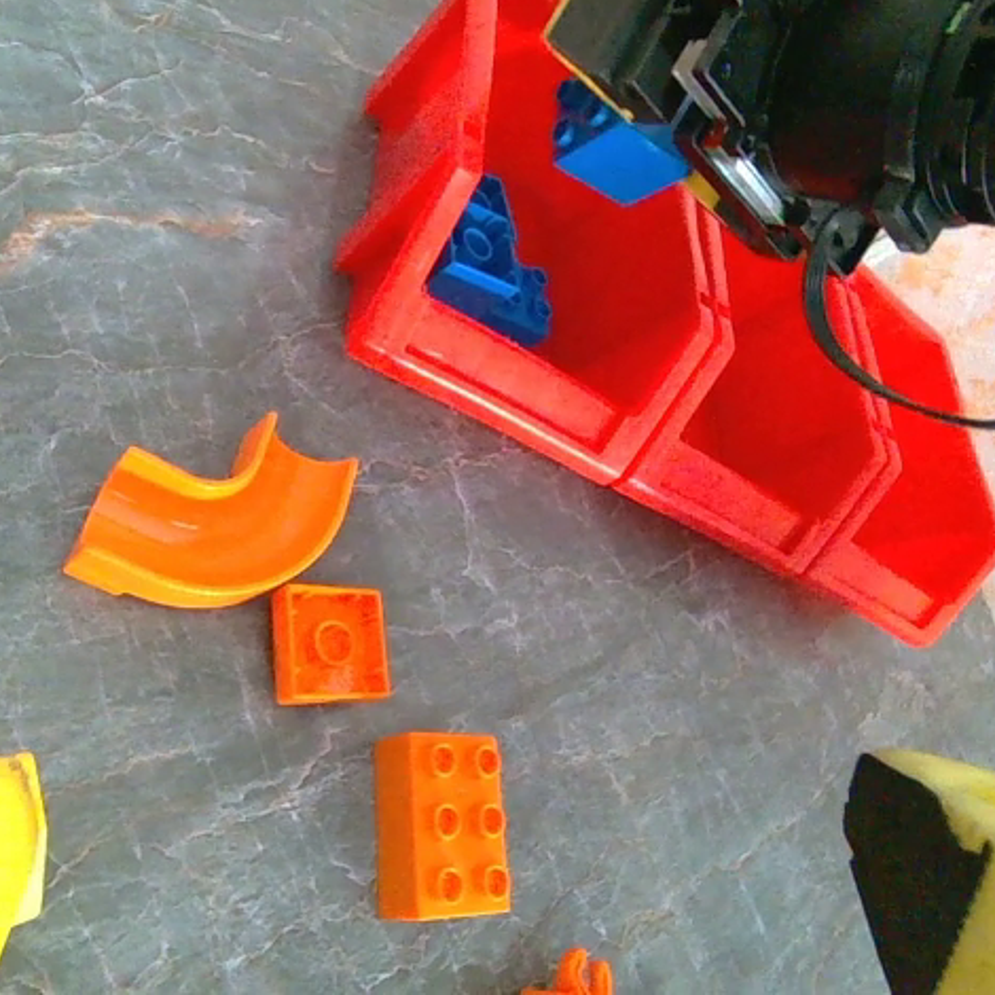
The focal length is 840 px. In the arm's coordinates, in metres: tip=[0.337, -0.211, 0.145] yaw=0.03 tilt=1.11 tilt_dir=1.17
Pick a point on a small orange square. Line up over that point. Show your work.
Small orange square: at (331, 642)
Where the gripper would land: (61, 867)
Error right in the picture ≈ 0.060 m
Error up in the picture ≈ 0.061 m
Picture right, in the arm's axes = (cos(yaw), sin(yaw)) = (cos(0.03), sin(0.03)) = (1.000, 0.030)
Picture up, in the arm's axes = (-sin(yaw), cos(yaw)) = (-0.030, 1.000)
Move = error right × picture right + error up × picture up = 0.060 × (1.000, 0.030) + 0.061 × (-0.030, 1.000) = (0.058, 0.063) m
New position = tip + move = (0.337, -0.211) + (0.058, 0.063) = (0.395, -0.148) m
Distance to move = √(0.058² + 0.063²) = 0.086 m
Lined up already (within 0.02 m)? 0.086 ≥ 0.02, so no
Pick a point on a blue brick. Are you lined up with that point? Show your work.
Blue brick: at (623, 153)
Where the gripper would land: (61, 867)
Error right in the picture ≈ 0.102 m
Error up in the picture ≈ 0.210 m
Picture right, in the arm's axes = (cos(yaw), sin(yaw)) = (cos(0.03), sin(0.03)) = (1.000, 0.030)
Picture up, in the arm's axes = (-sin(yaw), cos(yaw)) = (-0.030, 1.000)
Move = error right × picture right + error up × picture up = 0.102 × (1.000, 0.030) + 0.210 × (-0.030, 1.000) = (0.096, 0.213) m
New position = tip + move = (0.337, -0.211) + (0.096, 0.213) = (0.433, 0.002) m
Distance to move = √(0.096² + 0.213²) = 0.234 m
Lined up (within 0.02 m)? 0.234 ≥ 0.02, so no
